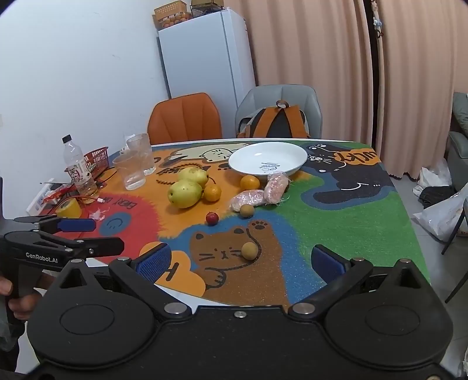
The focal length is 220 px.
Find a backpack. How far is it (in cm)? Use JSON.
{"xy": [283, 120], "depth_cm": 100.3}
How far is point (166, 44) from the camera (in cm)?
120.2
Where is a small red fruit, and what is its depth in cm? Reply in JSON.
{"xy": [212, 218], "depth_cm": 41.7}
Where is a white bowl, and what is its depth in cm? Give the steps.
Position in the image: (259, 160)
Endpoints: (231, 167), (306, 152)
Size in pixels = sqrt((306 - 231)^2 + (167 - 152)^2) = 76 px
Real size ≈ 20.4 cm
Distance = focal length * real size / size in pixels = 220 * 20.4 / 76 = 59.1 cm
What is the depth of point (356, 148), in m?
0.64
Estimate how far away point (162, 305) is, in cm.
5.7
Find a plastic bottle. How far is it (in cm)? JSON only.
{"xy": [73, 157], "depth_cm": 50.9}
